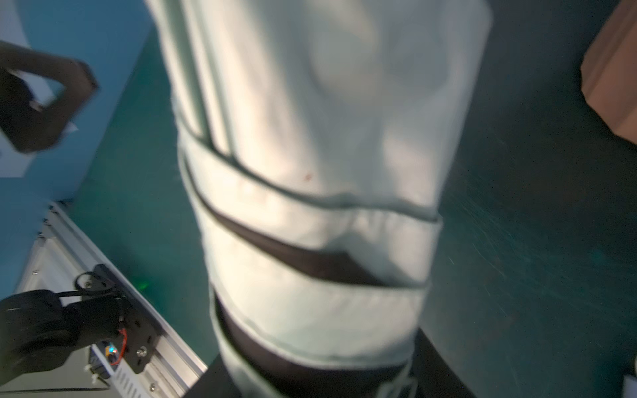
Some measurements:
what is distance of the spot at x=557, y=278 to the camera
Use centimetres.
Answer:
21.3
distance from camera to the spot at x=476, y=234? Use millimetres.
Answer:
240
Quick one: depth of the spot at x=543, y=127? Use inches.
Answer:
9.4
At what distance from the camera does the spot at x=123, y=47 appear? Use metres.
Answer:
0.486
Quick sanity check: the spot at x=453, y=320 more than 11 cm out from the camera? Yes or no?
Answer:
Yes.
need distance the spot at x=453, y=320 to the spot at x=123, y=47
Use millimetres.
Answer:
748
